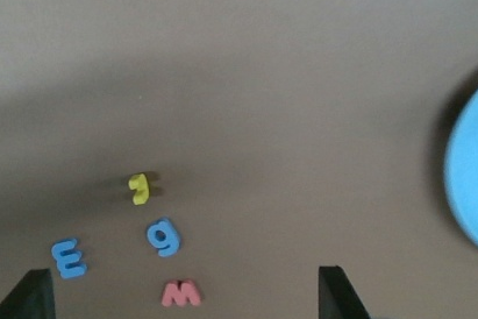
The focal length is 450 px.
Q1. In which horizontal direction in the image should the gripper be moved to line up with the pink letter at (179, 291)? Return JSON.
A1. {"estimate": "left"}

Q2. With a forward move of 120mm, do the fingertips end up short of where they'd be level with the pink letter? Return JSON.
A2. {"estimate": true}

